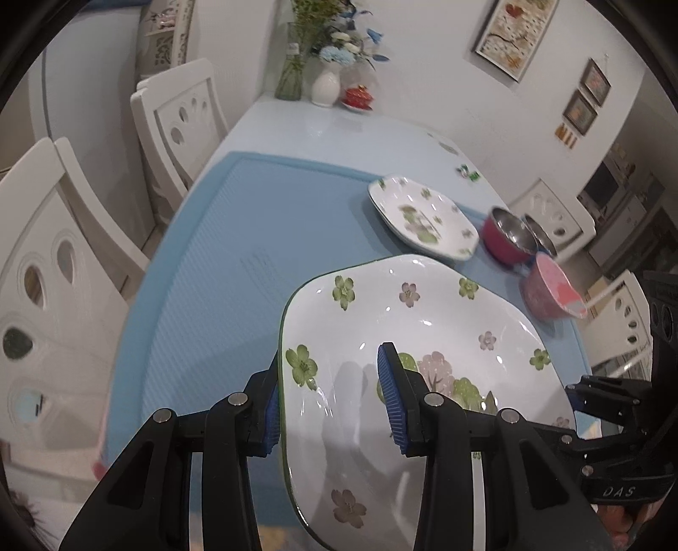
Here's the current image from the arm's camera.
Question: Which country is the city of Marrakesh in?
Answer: Marrakesh is in Morocco.

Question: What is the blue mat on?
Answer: On the white table.

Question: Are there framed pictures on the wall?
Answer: Yes, framed pictures hang on the wall.

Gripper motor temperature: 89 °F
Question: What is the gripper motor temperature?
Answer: 89 °F

Question: How far off is the blue mat at (237, 237) from whoever took this picture? Reply in plain English.
Answer: Roughly 0.278 metres.

Question: So how far away from us is the small red dish at (358, 96) in this picture? Reply in plain English.
Answer: Estimated at 0.696 metres.

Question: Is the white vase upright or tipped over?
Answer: The white vase is upright.

